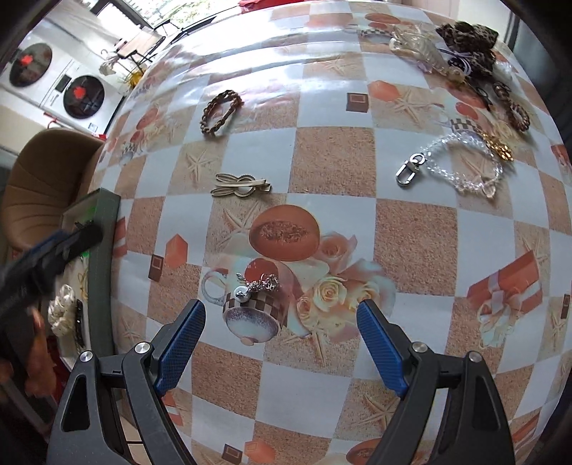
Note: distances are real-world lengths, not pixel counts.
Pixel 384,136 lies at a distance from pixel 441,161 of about 5 cm.
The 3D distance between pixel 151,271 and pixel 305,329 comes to 16 cm.
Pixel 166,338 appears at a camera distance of 8 cm.
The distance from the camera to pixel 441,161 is 13 cm.
